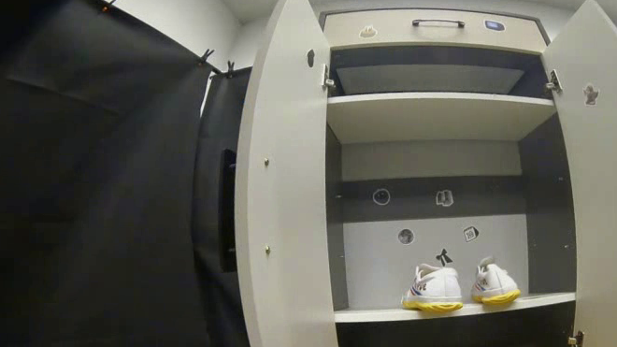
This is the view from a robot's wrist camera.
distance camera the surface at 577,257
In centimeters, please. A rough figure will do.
36 cm

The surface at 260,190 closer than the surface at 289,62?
yes

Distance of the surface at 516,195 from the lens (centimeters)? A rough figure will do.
64 cm

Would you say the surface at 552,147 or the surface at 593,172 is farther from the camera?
the surface at 552,147

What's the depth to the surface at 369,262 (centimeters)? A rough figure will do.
72 cm

